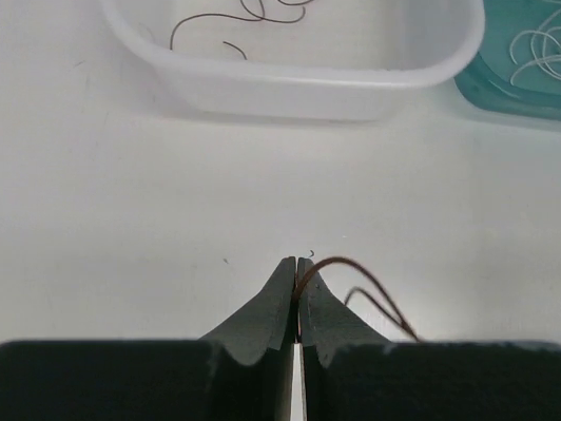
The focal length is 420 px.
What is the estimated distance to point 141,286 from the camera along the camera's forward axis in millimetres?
443

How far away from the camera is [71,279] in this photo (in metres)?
0.441

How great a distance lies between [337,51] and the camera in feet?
1.710

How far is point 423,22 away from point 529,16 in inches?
7.96

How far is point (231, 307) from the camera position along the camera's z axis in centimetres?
44.3

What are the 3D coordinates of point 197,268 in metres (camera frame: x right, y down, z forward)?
(-0.089, 0.063, 0.450)

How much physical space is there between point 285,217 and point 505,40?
0.388m

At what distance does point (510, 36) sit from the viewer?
54.4 cm

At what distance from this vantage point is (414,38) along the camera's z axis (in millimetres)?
495

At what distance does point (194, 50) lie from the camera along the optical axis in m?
0.508

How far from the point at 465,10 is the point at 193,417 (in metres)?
0.455

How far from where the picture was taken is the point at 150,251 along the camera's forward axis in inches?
17.79

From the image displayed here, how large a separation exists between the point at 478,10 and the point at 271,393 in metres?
0.437

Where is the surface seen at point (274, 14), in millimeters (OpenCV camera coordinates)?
(-7, -247, 525)

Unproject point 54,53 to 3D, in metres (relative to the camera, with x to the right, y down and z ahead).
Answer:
(-0.265, -0.184, 0.498)

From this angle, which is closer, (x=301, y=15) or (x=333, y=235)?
(x=333, y=235)

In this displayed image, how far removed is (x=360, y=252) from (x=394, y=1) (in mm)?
331

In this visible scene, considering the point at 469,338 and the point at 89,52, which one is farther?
the point at 89,52

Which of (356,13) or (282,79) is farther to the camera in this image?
(356,13)

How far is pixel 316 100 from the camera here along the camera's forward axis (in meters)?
0.418

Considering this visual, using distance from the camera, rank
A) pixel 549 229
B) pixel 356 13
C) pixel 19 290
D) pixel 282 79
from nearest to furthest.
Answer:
pixel 282 79 → pixel 19 290 → pixel 549 229 → pixel 356 13

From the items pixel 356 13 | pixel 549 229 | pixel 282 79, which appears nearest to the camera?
pixel 282 79

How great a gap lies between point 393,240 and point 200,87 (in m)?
0.266
